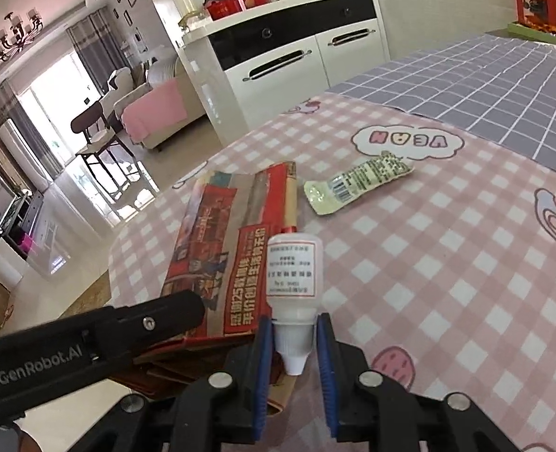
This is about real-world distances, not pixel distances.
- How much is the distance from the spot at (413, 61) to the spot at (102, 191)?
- Around 2953 millimetres.
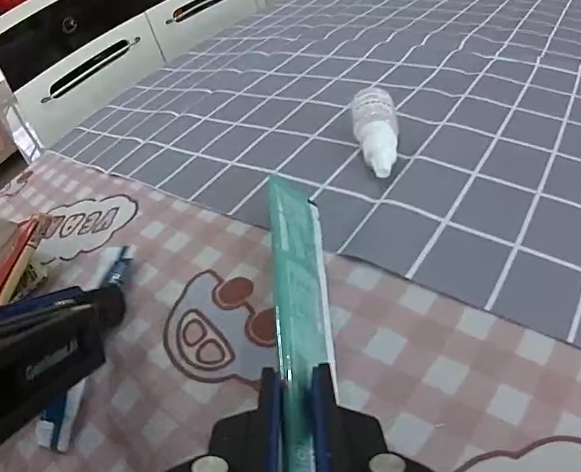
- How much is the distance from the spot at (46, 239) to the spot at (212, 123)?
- Around 142 millimetres.
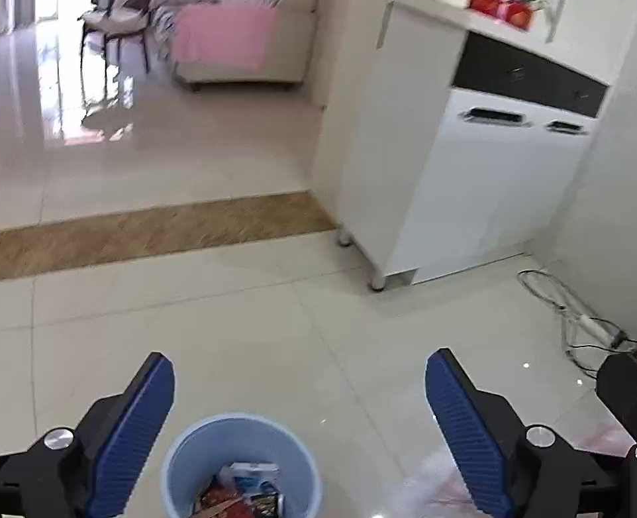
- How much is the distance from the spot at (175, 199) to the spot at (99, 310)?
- Around 594 millimetres.
